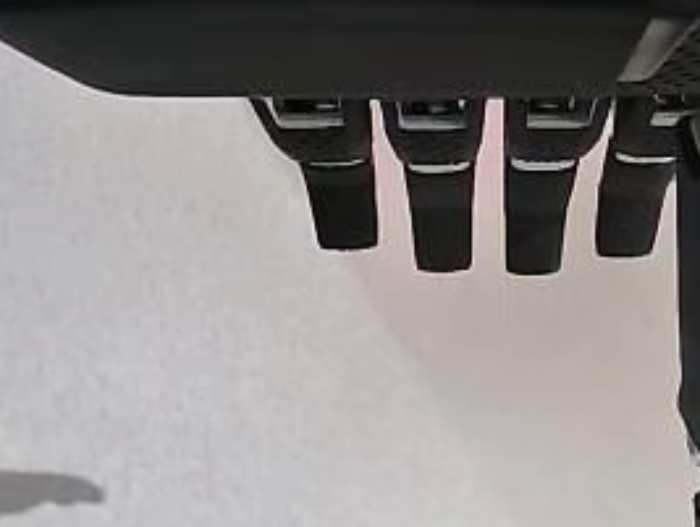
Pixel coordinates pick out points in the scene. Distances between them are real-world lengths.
measured distance the point at (x=51, y=111) to the point at (x=551, y=363): 59 centimetres
measured depth of the point at (x=431, y=402): 87 centimetres
range to the point at (x=551, y=363): 101 centimetres
